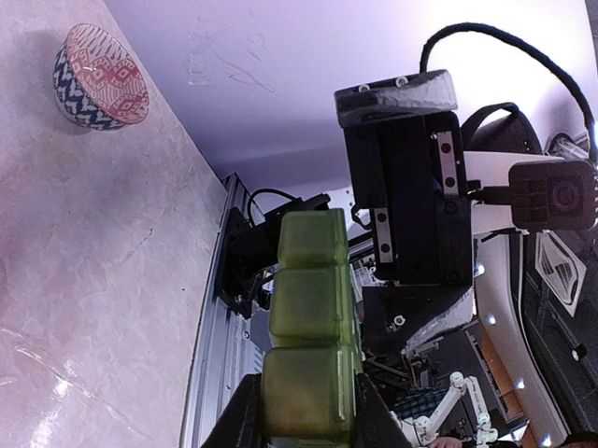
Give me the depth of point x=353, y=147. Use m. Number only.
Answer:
0.186
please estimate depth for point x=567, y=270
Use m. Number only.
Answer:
2.842
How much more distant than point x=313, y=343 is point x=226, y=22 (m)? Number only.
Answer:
0.398
